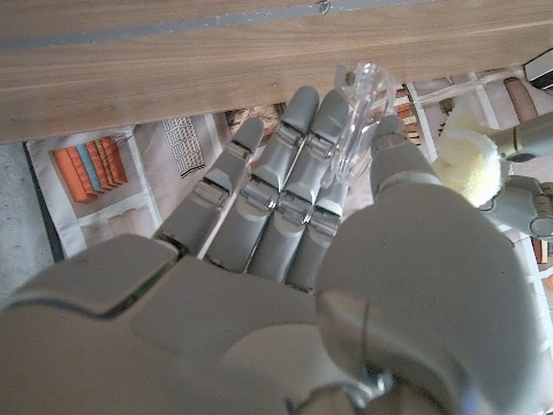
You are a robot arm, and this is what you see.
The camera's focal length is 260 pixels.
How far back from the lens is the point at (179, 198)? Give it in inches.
23.7 inches
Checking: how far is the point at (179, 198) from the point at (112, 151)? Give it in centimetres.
17.2 centimetres
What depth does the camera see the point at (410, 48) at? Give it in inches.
19.6 inches
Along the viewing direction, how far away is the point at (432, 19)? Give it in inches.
16.5 inches
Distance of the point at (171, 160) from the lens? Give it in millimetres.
601 millimetres
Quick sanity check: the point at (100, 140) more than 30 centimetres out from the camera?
yes
